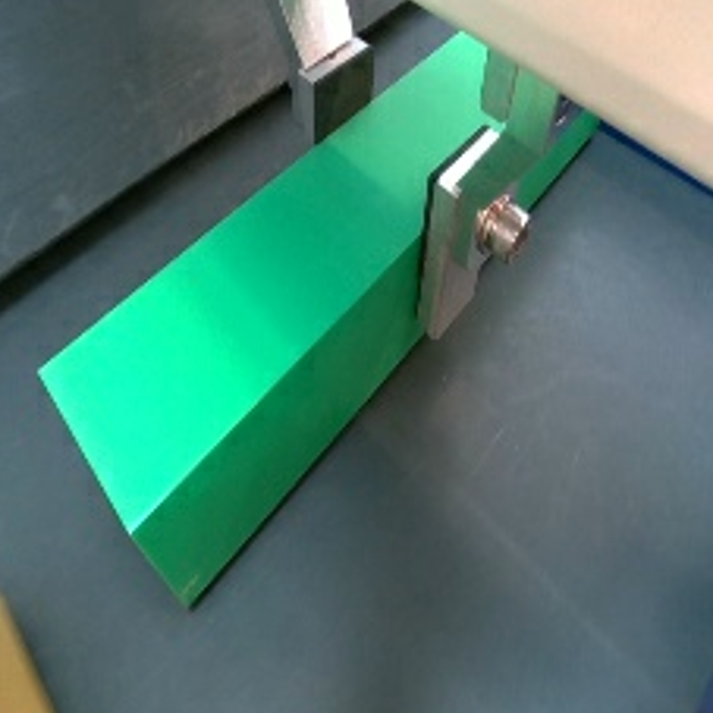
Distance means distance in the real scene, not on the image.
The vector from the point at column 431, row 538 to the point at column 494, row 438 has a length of 2.9 cm.
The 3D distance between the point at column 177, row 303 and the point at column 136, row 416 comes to 2.4 cm.
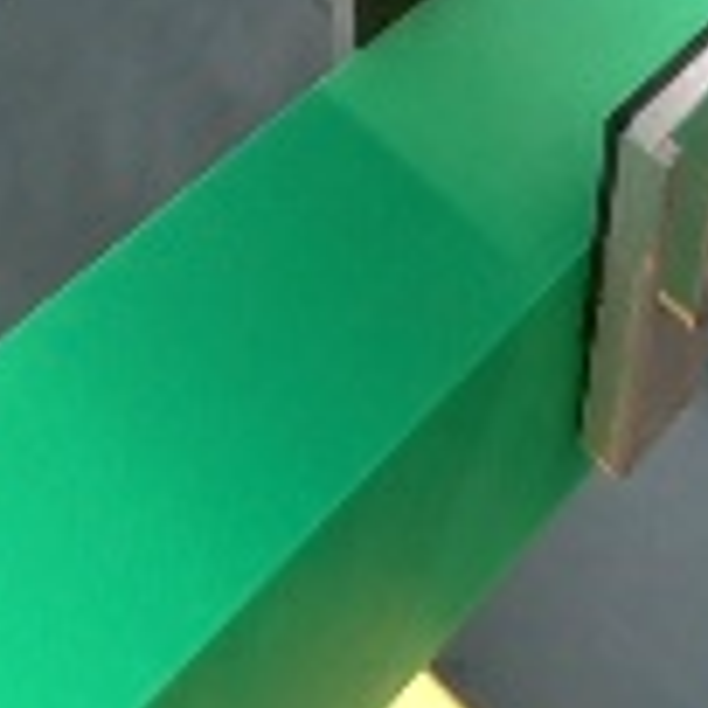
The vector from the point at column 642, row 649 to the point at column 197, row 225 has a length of 36.4 cm.
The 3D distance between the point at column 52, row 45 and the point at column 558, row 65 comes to 33.5 cm.
